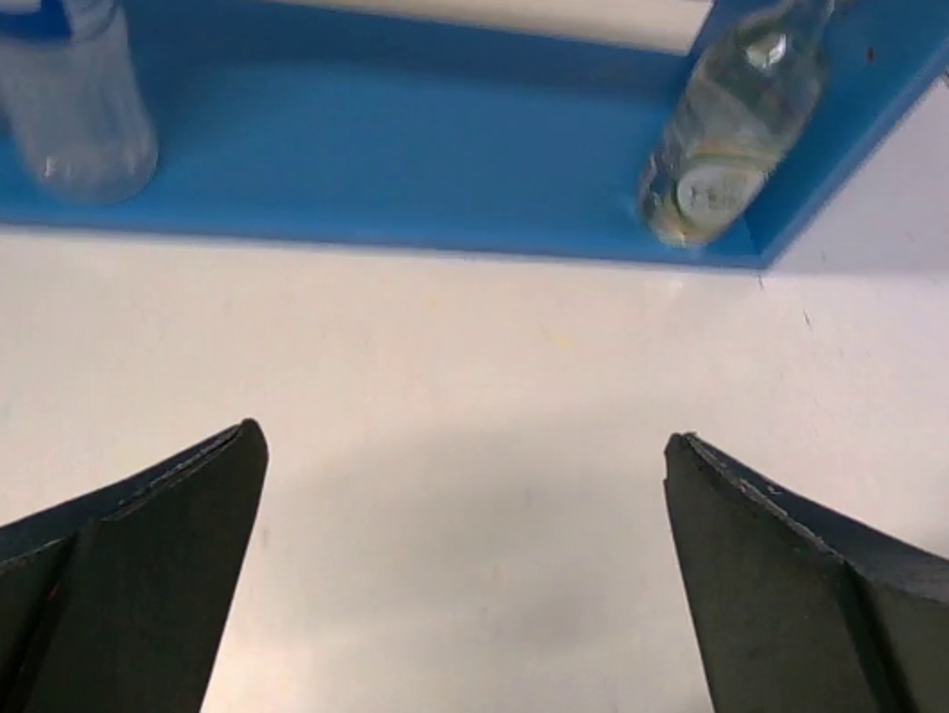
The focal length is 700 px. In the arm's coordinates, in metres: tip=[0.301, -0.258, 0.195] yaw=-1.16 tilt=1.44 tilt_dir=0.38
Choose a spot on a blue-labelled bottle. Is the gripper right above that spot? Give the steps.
Blue-labelled bottle: pixel (65, 52)
Where the gripper would land: (373, 621)
Gap right in the picture ≈ -0.157 m
Gap up in the picture ≈ 0.193 m
Picture right, in the arm's axes = (cos(yaw), sin(yaw)) = (cos(-1.16), sin(-1.16)) = (0.399, -0.917)
Picture up, in the arm's axes = (-sin(yaw), cos(yaw)) = (0.917, 0.399)
Move = gap right × picture right + gap up × picture up = -0.157 × (0.399, -0.917) + 0.193 × (0.917, 0.399) = (0.114, 0.221) m
New position = tip + move = (0.301, -0.258) + (0.114, 0.221) = (0.415, -0.037) m
Distance to move = √(0.114² + 0.221²) = 0.249 m
Lined up (within 0.02 m)? 0.249 ≥ 0.02, so no
